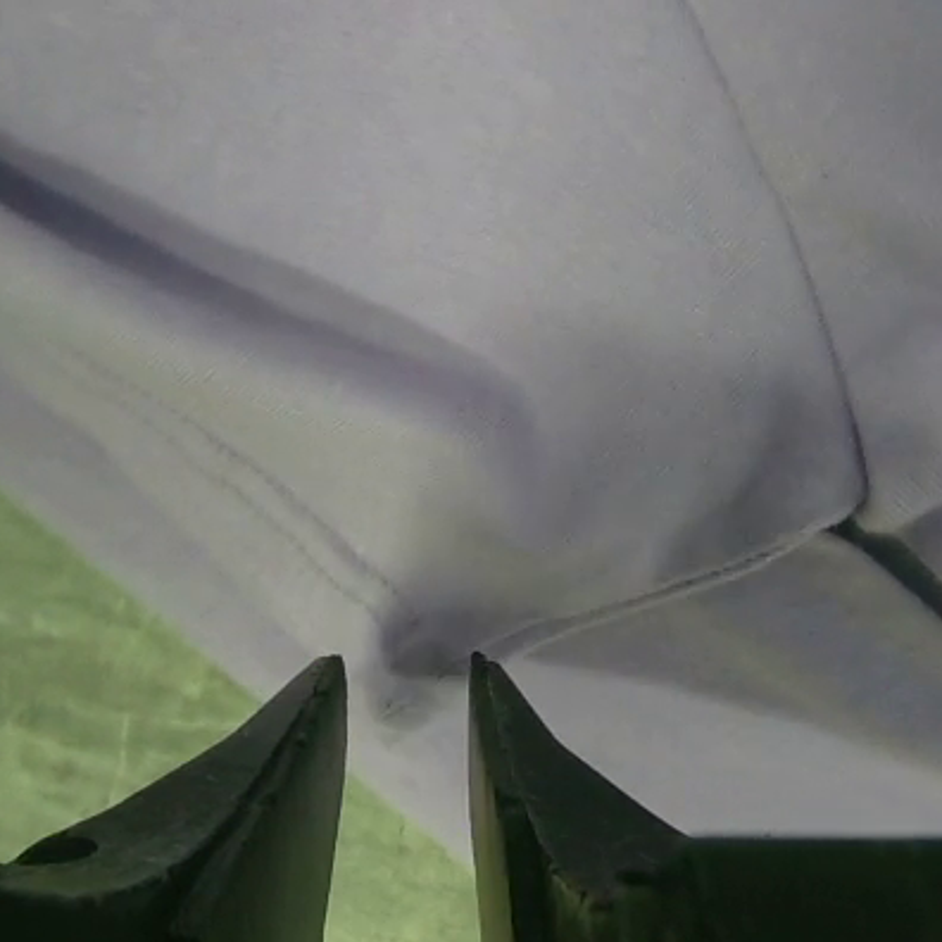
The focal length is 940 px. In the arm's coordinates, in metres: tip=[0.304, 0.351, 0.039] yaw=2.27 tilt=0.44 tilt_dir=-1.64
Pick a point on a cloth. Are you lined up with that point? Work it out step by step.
Cloth: at (410, 334)
Spot straight below the gripper: (429, 639)
Offset right in the image ~ -0.002 m
Offset up in the image ~ 0.054 m
Image right, in the arm's axes = (cos(yaw), sin(yaw)) = (cos(2.27), sin(2.27)) = (-0.644, 0.765)
Image up, in the arm's axes = (-sin(yaw), cos(yaw)) = (-0.765, -0.644)
Move = offset right * image right + offset up * image up = -0.002 * (-0.644, 0.765) + 0.054 * (-0.765, -0.644) = (-0.040, -0.036) m
Goal = tip + move = (0.304, 0.351) + (-0.040, -0.036) = (0.264, 0.315) m
Distance to move = sqrt((-0.040)**2 + (-0.036)**2) = 0.054 m
Lined up (within 0.02 m)? 0.054 >= 0.02, so no
